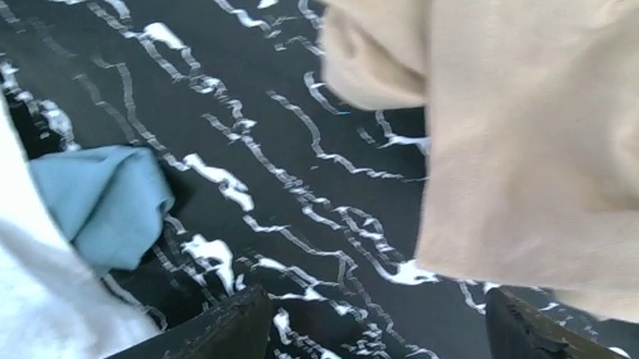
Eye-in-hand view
Input: For horizontal alignment with the stationary gripper, must the white cloth seen at (x=49, y=320) be moved to the left?
Output: No.
Input: Is the tan cloth seen at (x=596, y=68) closer to the camera than the blue-grey garment seen at (x=106, y=197)? Answer closer if so, farther if not.
Output: Closer.
Input: In the displayed image, does the white cloth seen at (x=49, y=320) lie down or up relative to the tan cloth seen at (x=596, y=68)?
Output: Down.
Input: So in this shot, is the tan cloth seen at (x=596, y=68) right or left of the blue-grey garment seen at (x=106, y=197)?
Output: Right.
Input: In the direction the gripper is pointing, would moving 1in take the fingertips beyond the white cloth seen at (x=49, y=320)?
Output: No.
